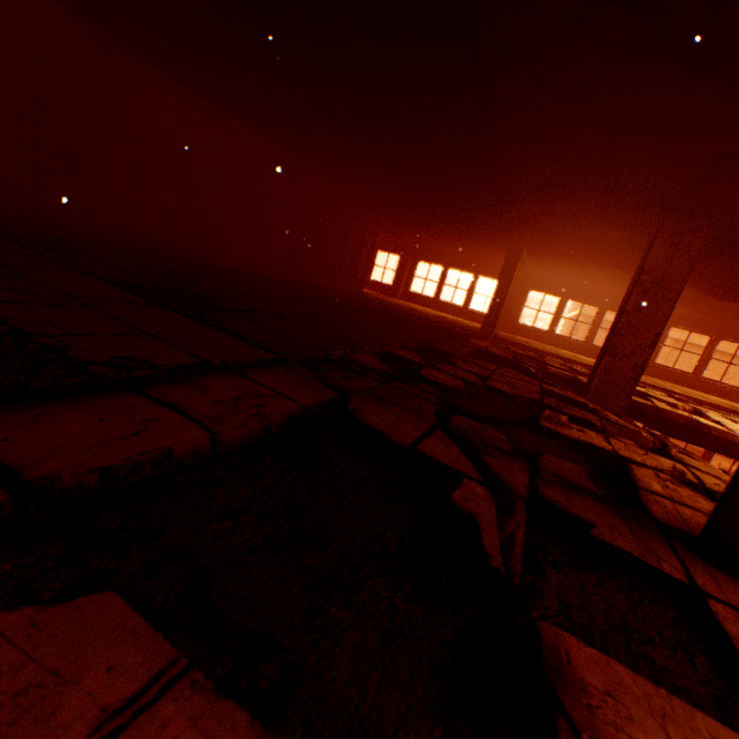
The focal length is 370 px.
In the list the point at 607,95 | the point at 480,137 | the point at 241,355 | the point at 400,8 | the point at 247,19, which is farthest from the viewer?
the point at 480,137

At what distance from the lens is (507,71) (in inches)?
130

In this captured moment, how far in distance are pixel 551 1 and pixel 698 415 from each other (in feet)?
24.0

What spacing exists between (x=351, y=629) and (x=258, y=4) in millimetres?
4674

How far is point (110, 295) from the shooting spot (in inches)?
108

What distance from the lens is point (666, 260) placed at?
5.33 m

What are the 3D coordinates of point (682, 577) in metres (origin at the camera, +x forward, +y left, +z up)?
(1.31, -1.11, -0.74)

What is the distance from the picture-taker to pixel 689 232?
5.19 meters

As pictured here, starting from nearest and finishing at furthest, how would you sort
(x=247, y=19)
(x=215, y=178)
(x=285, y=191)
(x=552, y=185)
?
(x=247, y=19) → (x=552, y=185) → (x=215, y=178) → (x=285, y=191)

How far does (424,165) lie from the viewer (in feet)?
20.6

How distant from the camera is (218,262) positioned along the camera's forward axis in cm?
759

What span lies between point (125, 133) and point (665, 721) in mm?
7441

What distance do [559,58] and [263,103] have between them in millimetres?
4350

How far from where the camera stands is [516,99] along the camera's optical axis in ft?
12.1

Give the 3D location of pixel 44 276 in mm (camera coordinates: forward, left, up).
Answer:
(2715, 2388, 683)

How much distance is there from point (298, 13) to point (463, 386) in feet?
11.9

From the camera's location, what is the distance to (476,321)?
52.9 ft

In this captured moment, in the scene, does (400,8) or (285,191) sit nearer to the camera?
(400,8)

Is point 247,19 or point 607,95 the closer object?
point 607,95

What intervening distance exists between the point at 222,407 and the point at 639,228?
302 inches

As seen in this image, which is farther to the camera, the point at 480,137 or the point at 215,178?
the point at 215,178

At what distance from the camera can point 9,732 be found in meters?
0.48

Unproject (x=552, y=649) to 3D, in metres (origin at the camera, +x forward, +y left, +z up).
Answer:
(0.83, -0.41, -0.63)
